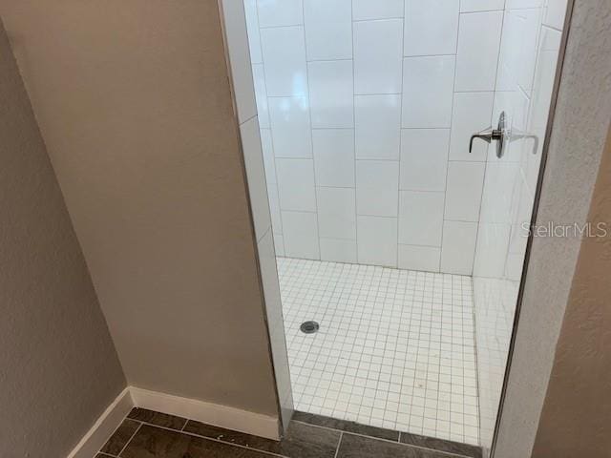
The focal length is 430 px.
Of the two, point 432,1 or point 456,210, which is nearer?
point 432,1

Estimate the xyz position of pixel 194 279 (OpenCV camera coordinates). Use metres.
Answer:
(-0.35, 0.16, 1.36)

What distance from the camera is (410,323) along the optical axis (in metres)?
2.13

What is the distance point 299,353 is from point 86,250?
104cm

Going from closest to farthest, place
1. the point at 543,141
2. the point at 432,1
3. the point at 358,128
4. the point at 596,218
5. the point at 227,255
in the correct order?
the point at 596,218 < the point at 543,141 < the point at 227,255 < the point at 432,1 < the point at 358,128

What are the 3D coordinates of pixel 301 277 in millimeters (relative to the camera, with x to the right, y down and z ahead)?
(-26, 293, 2609)

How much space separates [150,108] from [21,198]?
0.47 meters

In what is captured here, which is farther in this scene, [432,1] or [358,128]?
[358,128]

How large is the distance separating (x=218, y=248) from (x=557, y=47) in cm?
96

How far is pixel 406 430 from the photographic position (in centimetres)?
156

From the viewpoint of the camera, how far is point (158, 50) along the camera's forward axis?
3.42 feet

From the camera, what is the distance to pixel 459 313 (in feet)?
7.17

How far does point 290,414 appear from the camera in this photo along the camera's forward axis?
5.35ft

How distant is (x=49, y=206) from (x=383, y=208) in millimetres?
1667

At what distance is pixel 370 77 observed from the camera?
2139 mm

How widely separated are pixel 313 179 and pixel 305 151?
173 mm

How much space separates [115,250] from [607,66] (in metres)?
1.35

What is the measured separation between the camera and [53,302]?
4.43 ft

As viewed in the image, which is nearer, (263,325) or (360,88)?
(263,325)

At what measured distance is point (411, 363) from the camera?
189 cm

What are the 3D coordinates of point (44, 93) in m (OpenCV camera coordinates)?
(-0.72, -0.38, 1.18)

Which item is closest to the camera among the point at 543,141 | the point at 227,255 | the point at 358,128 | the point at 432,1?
the point at 543,141

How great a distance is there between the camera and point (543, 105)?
88 cm
